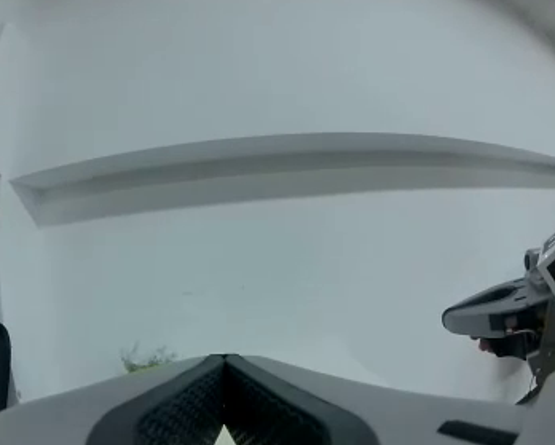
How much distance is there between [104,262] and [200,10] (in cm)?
99.0

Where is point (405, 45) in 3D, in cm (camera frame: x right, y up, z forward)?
(55.0, 70.7, 84.3)

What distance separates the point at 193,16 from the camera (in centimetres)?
69.0

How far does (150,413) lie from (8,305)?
2.904ft

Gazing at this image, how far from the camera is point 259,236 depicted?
2.599ft

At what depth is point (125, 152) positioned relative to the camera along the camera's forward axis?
587 millimetres

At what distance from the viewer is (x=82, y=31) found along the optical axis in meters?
0.602

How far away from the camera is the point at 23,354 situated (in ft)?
1.419

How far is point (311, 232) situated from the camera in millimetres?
832

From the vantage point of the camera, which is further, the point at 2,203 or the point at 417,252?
the point at 417,252

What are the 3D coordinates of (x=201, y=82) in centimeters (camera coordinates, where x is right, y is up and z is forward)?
(-21.4, 43.6, 65.6)

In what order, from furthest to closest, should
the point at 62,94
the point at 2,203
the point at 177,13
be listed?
1. the point at 177,13
2. the point at 62,94
3. the point at 2,203

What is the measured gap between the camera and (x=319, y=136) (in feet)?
2.400

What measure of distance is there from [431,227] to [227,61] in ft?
3.175

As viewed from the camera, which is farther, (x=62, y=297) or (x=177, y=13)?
(x=177, y=13)

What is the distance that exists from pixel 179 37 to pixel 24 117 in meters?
0.625

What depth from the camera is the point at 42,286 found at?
592 millimetres

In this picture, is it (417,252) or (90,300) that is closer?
(90,300)

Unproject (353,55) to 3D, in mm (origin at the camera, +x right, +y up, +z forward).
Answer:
(291, 588, 776)

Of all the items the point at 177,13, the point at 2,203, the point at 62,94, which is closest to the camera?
the point at 2,203

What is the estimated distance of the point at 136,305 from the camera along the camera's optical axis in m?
0.671

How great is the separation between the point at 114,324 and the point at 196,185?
1.842ft

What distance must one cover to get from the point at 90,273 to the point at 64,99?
2.032 feet
